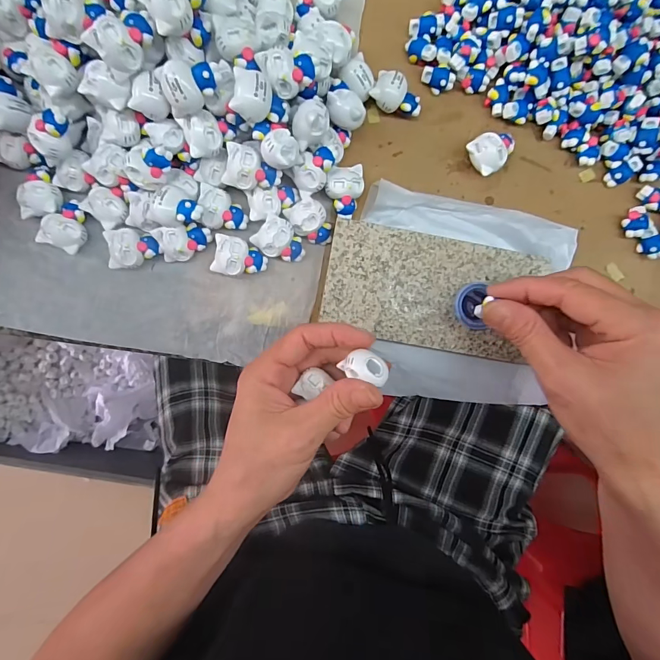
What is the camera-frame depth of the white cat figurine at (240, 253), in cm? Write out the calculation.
Edges: (209, 266), (267, 266)
Actual size parallel to the image plane ≈ 3.9 cm
Size in pixels = 267 − 209 = 58 px
Focal length ≈ 390 px
Depth = focal length × actual size / size in pixels = 390 × 3.9 / 58 = 26.2 cm
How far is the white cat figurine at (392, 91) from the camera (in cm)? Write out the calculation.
Edges: (370, 97), (419, 97)
Actual size parallel to the image plane ≈ 3.3 cm
Size in pixels = 419 − 370 = 49 px
Depth = focal length × actual size / size in pixels = 390 × 3.3 / 49 = 26.3 cm
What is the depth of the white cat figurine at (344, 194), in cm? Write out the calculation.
Edges: (344, 167), (344, 218)
Actual size parallel to the image plane ≈ 3.5 cm
Size in pixels = 218 − 167 = 51 px
Depth = focal length × actual size / size in pixels = 390 × 3.5 / 51 = 26.8 cm
